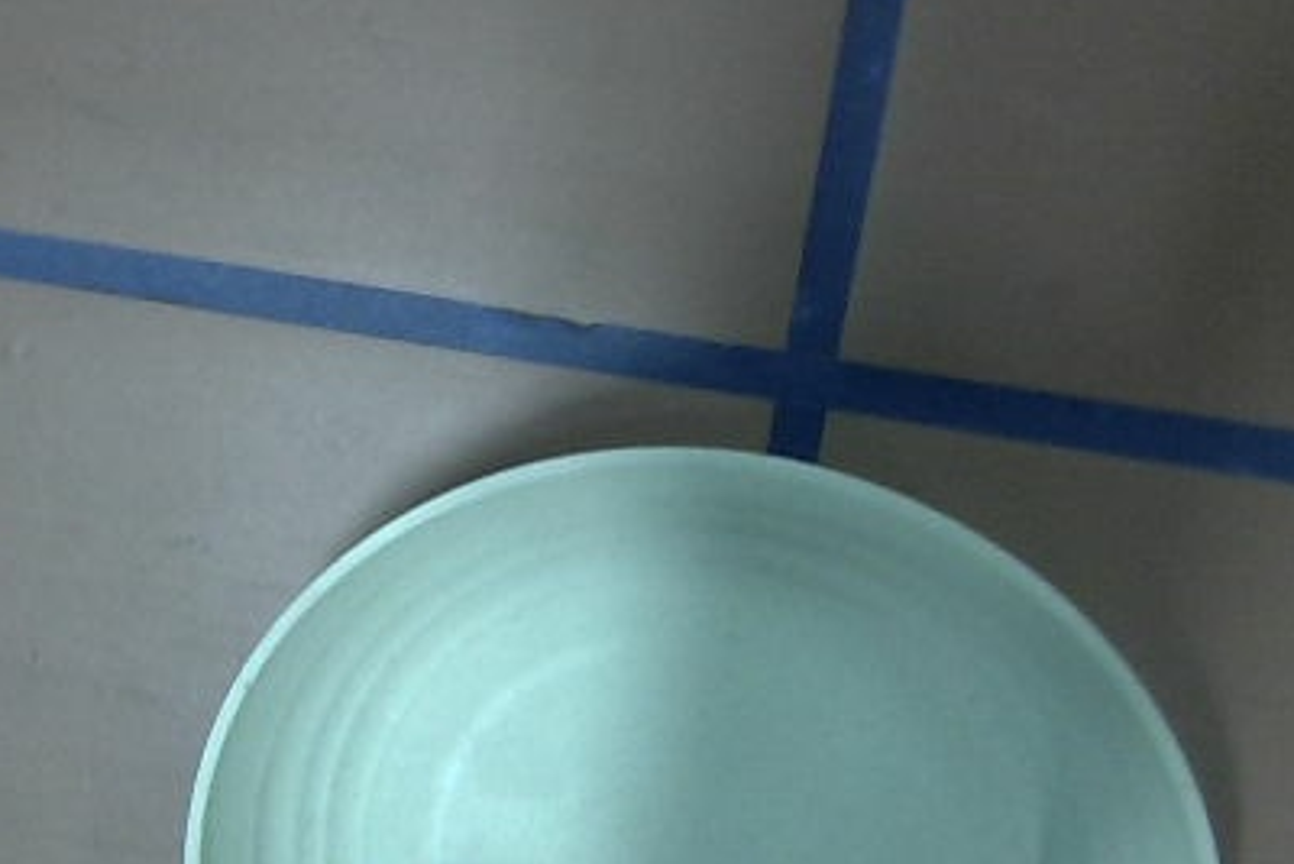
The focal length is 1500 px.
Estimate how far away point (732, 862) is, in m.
0.308
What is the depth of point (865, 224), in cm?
27.4
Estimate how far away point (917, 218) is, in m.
0.272
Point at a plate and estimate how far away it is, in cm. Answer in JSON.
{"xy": [716, 732], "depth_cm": 30.1}
